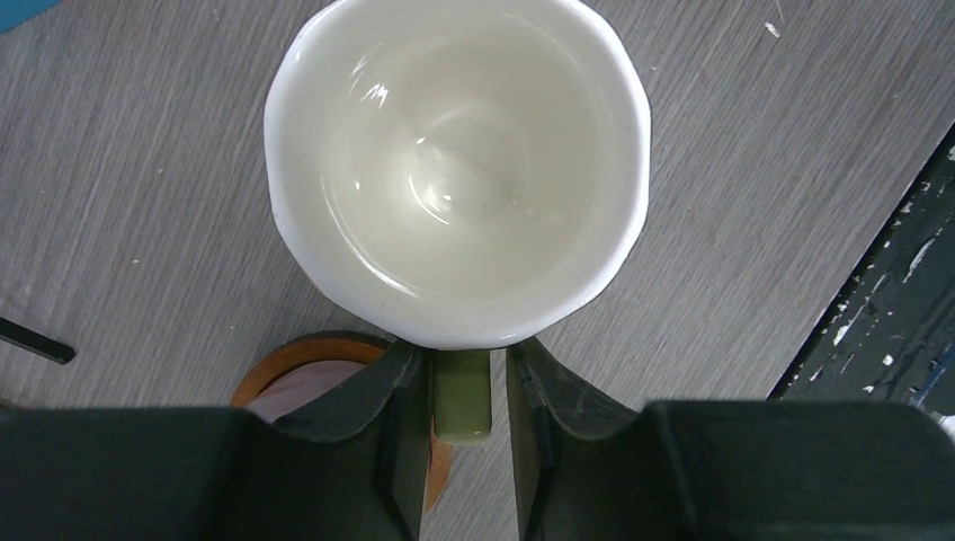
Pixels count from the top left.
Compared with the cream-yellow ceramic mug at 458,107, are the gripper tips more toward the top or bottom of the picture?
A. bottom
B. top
A
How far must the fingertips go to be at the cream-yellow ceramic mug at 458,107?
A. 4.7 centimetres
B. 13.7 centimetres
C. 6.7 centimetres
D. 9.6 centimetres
C
